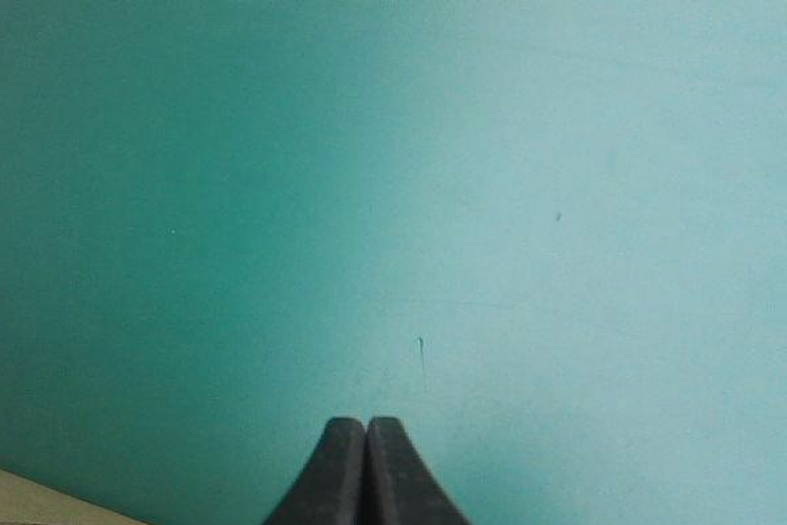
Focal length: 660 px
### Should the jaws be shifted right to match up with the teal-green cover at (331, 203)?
nope

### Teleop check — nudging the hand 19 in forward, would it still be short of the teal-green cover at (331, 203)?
nope

